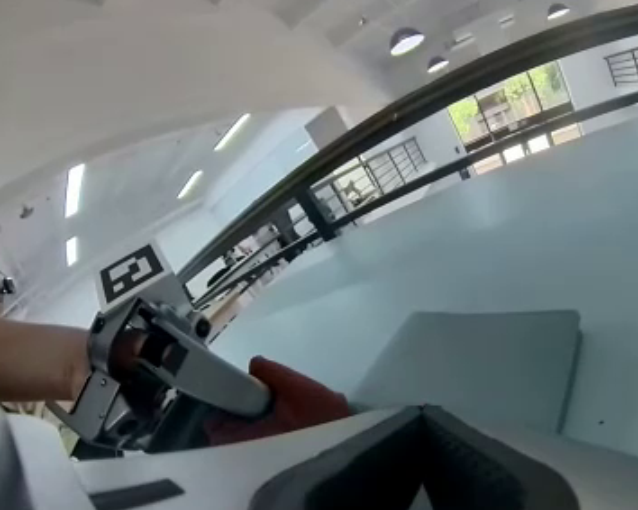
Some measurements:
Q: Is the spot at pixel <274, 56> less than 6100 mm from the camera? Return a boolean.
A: True
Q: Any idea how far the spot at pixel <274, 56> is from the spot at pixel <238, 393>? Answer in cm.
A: 457.7 cm
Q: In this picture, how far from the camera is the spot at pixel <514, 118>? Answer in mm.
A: 4894 mm
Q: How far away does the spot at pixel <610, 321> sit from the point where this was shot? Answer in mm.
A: 99 mm
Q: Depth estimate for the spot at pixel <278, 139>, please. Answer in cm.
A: 601.8 cm
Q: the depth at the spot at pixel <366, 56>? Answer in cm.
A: 497.2 cm
